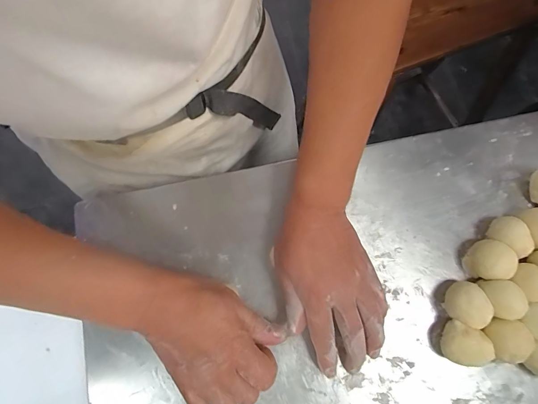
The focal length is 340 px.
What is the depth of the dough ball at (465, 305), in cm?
35.0
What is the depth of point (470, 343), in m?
0.322
